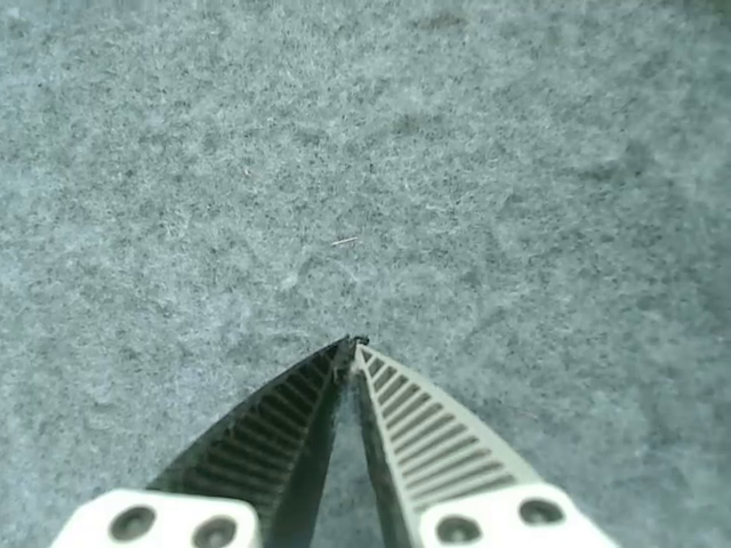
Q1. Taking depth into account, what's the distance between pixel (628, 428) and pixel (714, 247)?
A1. roughly 4.9 centimetres

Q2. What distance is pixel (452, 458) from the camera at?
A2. roughly 8.9 centimetres

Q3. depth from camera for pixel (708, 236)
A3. roughly 12.7 centimetres

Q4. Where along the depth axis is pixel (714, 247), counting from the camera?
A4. roughly 12.7 centimetres

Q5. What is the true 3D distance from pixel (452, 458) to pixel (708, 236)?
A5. roughly 8.9 centimetres

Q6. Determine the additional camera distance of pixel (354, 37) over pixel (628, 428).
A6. roughly 2.3 centimetres

